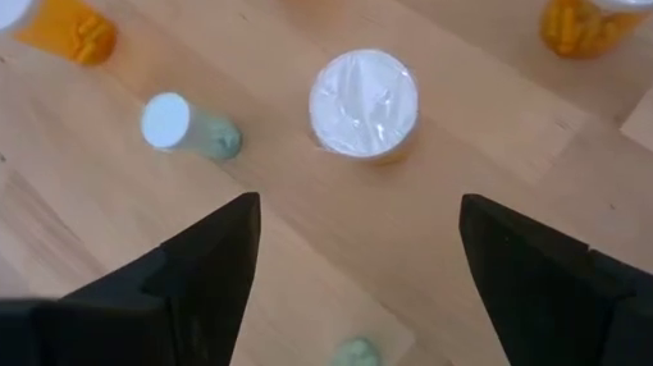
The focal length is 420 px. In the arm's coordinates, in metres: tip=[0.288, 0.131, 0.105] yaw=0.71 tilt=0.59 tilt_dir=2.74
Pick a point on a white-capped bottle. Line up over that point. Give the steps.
White-capped bottle: pixel (362, 104)
Going straight down, the gripper lands at: (410, 208)
Gap right in the picture ≈ -0.012 m
Gap up in the picture ≈ 0.042 m
Picture right, in the arm's axes = (cos(yaw), sin(yaw)) = (cos(0.71), sin(0.71)) = (0.758, 0.652)
Picture up, in the arm's axes = (-sin(yaw), cos(yaw)) = (-0.652, 0.758)
Move = gap right · picture right + gap up · picture up = -0.012 · (0.758, 0.652) + 0.042 · (-0.652, 0.758) = (-0.036, 0.024) m
New position = tip + move = (0.288, 0.131) + (-0.036, 0.024) = (0.252, 0.155) m
Length of the move = √((-0.036)² + 0.024²) = 0.043 m
Lined up before the move (within 0.02 m)? 0.043 ≥ 0.02, so no
